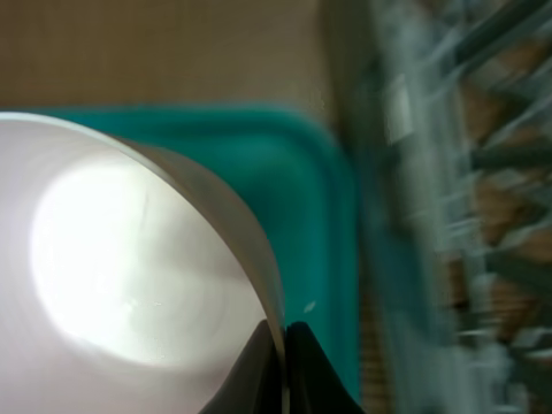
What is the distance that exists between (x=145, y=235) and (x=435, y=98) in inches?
6.68

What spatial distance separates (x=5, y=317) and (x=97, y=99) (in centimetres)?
13.1

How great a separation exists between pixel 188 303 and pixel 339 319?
0.099m

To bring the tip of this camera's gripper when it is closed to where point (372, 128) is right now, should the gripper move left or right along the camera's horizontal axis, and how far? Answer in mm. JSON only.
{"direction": "right", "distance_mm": 53}

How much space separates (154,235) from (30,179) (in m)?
0.046

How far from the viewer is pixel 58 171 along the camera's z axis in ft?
0.437

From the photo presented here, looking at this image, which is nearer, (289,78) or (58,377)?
(58,377)

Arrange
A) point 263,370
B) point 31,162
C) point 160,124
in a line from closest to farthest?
point 263,370 < point 31,162 < point 160,124

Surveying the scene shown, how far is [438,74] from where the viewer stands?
206 mm

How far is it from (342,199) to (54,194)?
0.132 meters

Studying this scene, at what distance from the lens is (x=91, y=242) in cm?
14.0

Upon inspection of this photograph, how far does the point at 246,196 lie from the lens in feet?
0.698

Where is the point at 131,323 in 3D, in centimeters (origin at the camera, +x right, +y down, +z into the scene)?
(-5.5, 4.4, 14.2)

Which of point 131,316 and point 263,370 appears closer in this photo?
point 263,370

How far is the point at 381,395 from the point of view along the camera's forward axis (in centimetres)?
21.9

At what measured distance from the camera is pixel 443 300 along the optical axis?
0.213 meters

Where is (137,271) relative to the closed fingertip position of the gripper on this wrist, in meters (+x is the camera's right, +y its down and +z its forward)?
(-0.053, -0.010, 0.046)

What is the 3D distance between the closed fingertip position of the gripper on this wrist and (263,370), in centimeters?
2.8

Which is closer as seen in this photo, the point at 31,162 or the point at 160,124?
the point at 31,162

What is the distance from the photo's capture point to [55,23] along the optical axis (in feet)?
0.693

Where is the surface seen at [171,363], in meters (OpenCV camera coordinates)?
(-0.039, 0.059, 0.140)

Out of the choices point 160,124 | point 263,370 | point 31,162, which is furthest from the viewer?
point 160,124

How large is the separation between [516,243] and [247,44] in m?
0.191

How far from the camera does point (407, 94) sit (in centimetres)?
20.8

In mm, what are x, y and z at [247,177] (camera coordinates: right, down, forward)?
(-16, -17, 213)

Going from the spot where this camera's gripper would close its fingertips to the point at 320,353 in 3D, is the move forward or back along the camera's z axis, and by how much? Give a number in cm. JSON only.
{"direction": "back", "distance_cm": 2.0}

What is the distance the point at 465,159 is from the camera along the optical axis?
0.209 m
